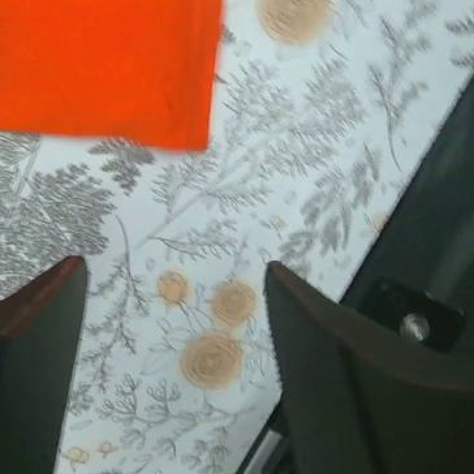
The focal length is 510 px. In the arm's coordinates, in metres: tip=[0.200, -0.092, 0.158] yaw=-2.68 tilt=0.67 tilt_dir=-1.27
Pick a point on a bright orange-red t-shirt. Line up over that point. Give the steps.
Bright orange-red t-shirt: at (17, 11)
Spot straight below the gripper: (142, 184)
Error right in the picture ~ -0.064 m
Error up in the picture ~ 0.091 m
Picture right, in the arm's axes = (cos(yaw), sin(yaw)) = (cos(-2.68), sin(-2.68)) = (-0.895, -0.445)
Picture up, in the arm's axes = (-sin(yaw), cos(yaw)) = (0.445, -0.895)
Move = error right * picture right + error up * picture up = -0.064 * (-0.895, -0.445) + 0.091 * (0.445, -0.895) = (0.098, -0.053) m
Goal = tip + move = (0.200, -0.092) + (0.098, -0.053) = (0.298, -0.145) m
Length of the move = sqrt(0.098**2 + (-0.053)**2) = 0.111 m
Lined up already (within 0.02 m)? 0.111 >= 0.02, so no
